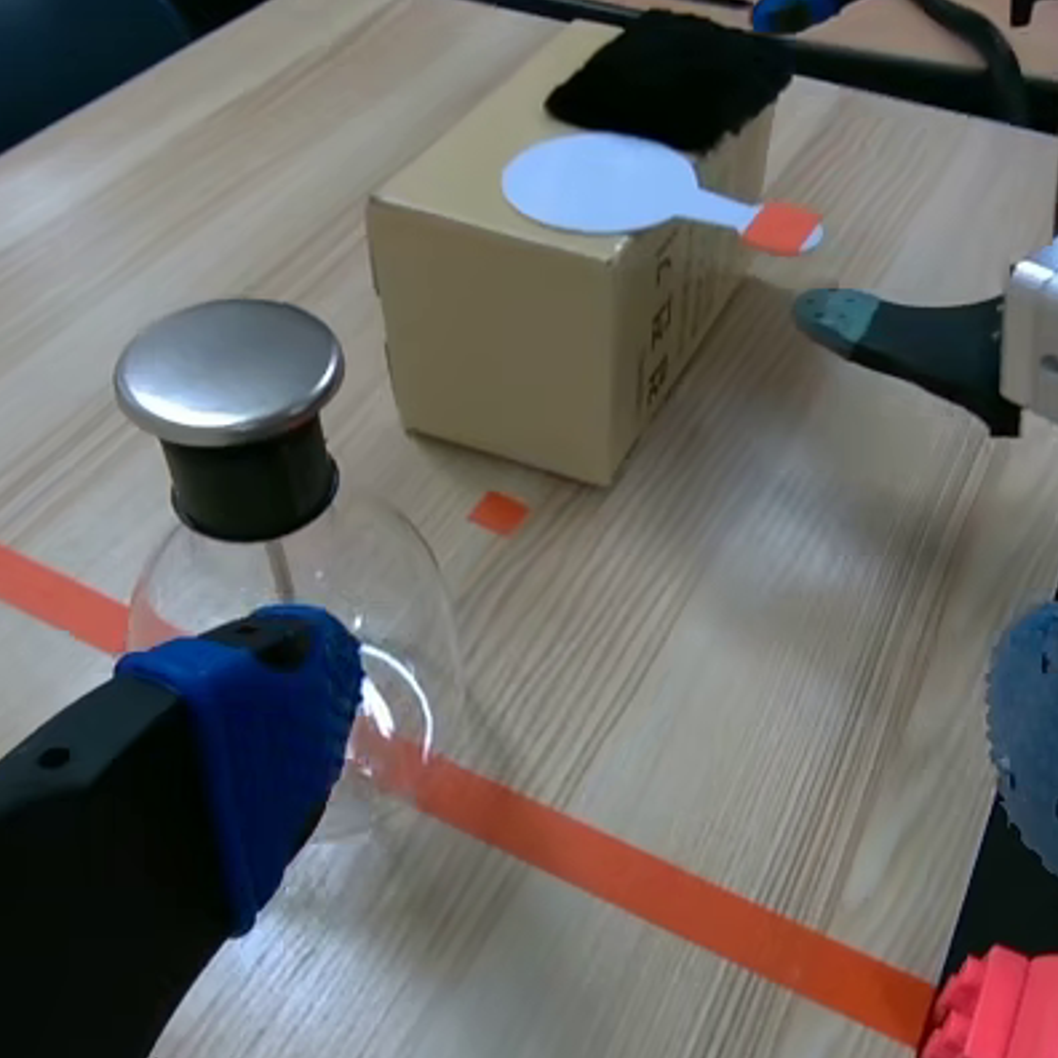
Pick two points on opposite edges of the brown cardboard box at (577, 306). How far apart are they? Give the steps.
Real span ≈ 13.3 cm
Edges: (435, 144), (662, 404)
Apparent span = √((662 − 435)² + (404 − 144)²) = 345 px
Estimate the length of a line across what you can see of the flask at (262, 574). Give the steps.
Real span ≈ 8.0 cm
Edges: (129, 634), (400, 514)
Apparent span = √((400 − 129)² + (634 − 514)²) = 296 px
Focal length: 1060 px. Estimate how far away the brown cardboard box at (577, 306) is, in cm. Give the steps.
Distance = focal length × real span ÷ apparent span = 1060 × 13.3 ÷ 345 = 40.9 cm
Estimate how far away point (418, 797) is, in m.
0.336
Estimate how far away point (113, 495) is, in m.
0.423
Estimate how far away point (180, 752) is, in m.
0.094
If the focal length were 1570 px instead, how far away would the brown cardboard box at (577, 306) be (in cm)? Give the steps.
Distance = focal length × real span ÷ apparent span = 1570 × 13.3 ÷ 345 = 60.5 cm
